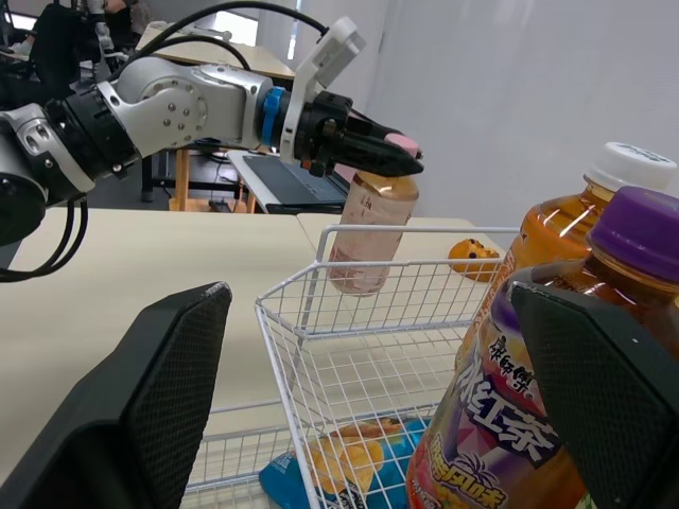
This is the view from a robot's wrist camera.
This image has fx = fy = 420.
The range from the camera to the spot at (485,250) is 0.670 m.
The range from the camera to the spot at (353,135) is 0.347 m.
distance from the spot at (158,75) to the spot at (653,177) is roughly 0.318 m
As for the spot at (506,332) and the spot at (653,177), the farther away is the spot at (653,177).
